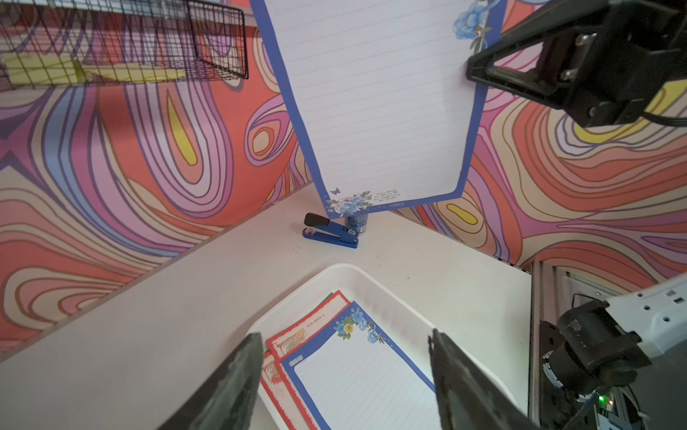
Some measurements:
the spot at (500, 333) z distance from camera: 47.2 cm
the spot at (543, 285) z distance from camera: 58.0 cm
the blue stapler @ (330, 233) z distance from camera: 63.3 cm
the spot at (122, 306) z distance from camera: 45.7 cm
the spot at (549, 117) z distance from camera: 51.8 cm
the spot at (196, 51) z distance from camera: 46.3 cm
